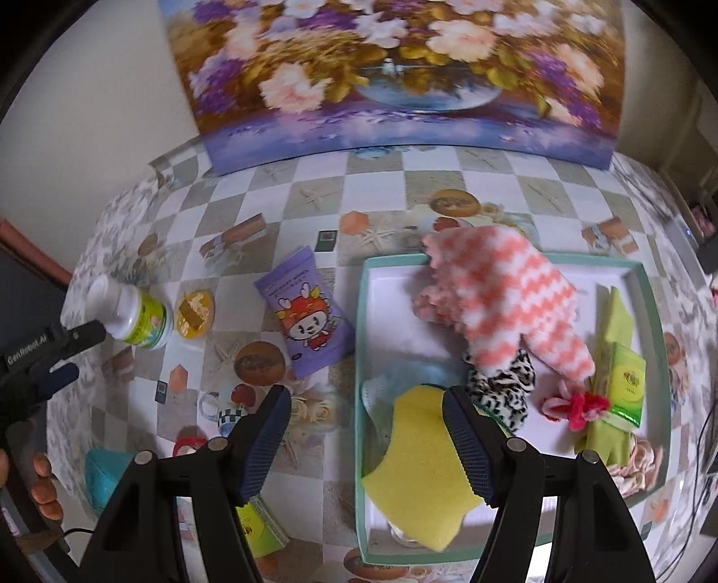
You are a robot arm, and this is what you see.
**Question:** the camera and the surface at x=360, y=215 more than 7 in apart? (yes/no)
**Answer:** yes

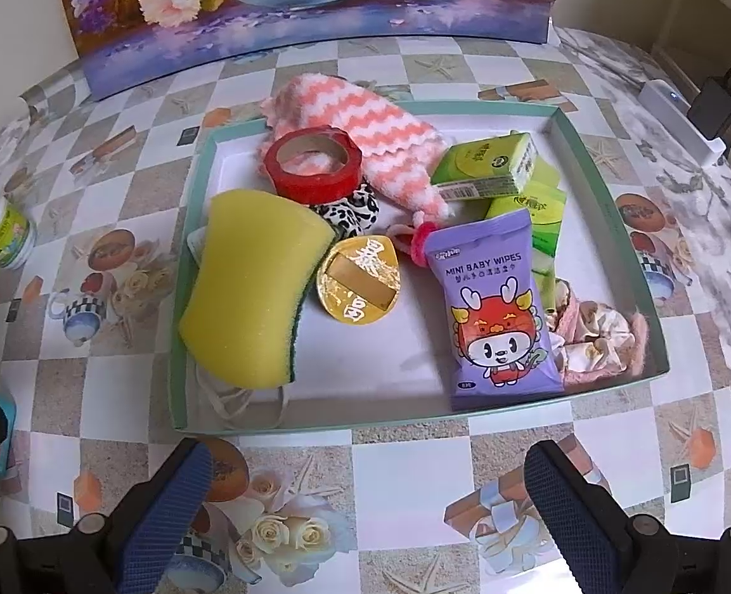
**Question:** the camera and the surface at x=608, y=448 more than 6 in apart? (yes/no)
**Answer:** yes

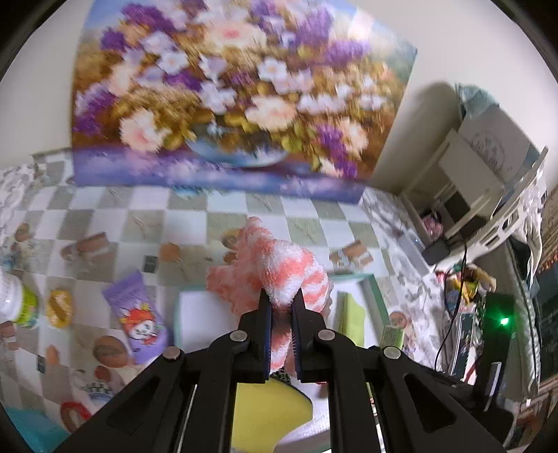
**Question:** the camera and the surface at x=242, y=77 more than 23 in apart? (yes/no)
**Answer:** no

